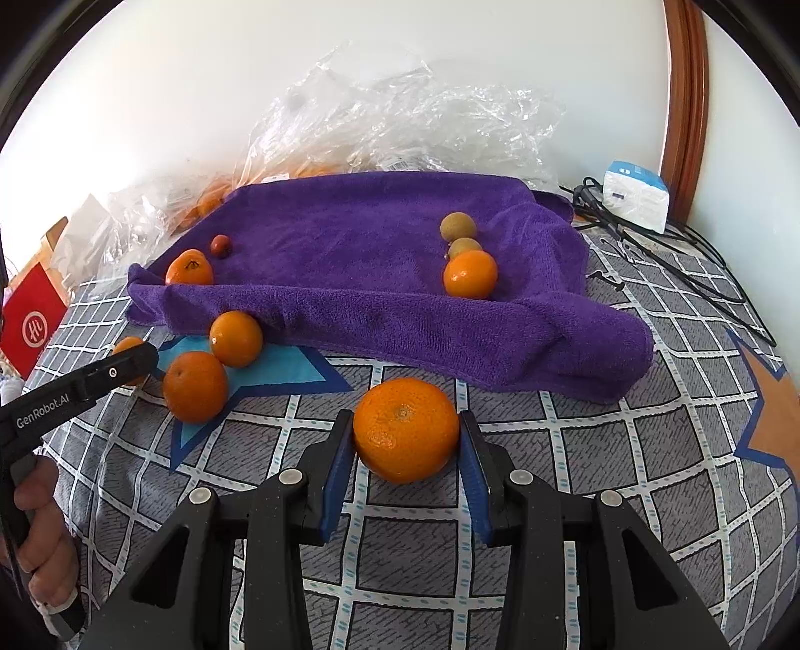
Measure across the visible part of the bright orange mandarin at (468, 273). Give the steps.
Real span ≈ 3.1 cm
Opposite edges: (445, 271), (497, 277)
Span in the image = √((497 − 445)² + (277 − 271)²) = 52 px
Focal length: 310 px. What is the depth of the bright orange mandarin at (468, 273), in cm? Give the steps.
Depth = focal length × real span / span in the image = 310 × 3.1 / 52 = 18.5 cm
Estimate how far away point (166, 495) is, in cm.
10.8
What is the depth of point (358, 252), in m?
0.234
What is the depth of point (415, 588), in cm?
8.7
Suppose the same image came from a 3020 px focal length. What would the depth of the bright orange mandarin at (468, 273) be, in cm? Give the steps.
Depth = focal length × real span / span in the image = 3020 × 3.1 / 52 = 180.0 cm
